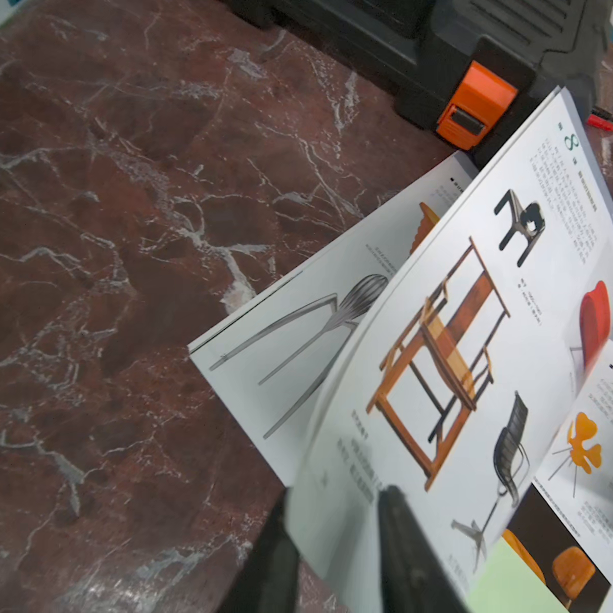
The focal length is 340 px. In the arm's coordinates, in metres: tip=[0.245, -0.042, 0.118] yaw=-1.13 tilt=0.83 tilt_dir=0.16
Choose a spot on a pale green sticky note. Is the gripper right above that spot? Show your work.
Pale green sticky note: pixel (510, 588)
Spot straight below the gripper: (282, 460)
Gap right in the picture ≈ 0.137 m
Gap up in the picture ≈ -0.069 m
Picture right, in the arm's axes = (cos(yaw), sin(yaw)) = (cos(-1.13), sin(-1.13)) = (0.427, -0.904)
Picture up, in the arm's axes = (-sin(yaw), cos(yaw)) = (0.904, 0.427)
Move = gap right × picture right + gap up × picture up = 0.137 × (0.427, -0.904) + (-0.069) × (0.904, 0.427) = (-0.004, -0.153) m
New position = tip + move = (0.245, -0.042) + (-0.004, -0.153) = (0.241, -0.195) m
Length of the move = √((-0.004)² + (-0.153)²) = 0.153 m
Lined up (within 0.02 m)? 0.153 ≥ 0.02, so no
